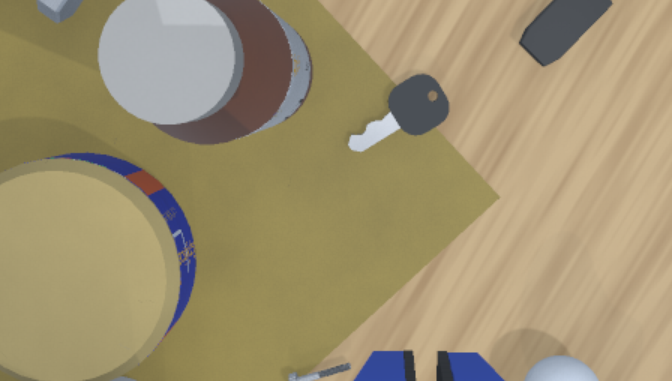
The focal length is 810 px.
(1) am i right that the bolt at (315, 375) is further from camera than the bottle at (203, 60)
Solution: Yes.
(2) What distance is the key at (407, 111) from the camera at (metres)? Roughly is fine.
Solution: I'd say 0.31 metres.
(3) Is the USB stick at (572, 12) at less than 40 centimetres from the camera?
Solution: Yes.
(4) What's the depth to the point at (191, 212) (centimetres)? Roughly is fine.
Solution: Roughly 32 centimetres from the viewpoint.
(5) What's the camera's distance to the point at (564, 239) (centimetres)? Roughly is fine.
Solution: About 32 centimetres.
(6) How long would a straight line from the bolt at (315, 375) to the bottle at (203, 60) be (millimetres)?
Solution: Estimated: 180 millimetres.
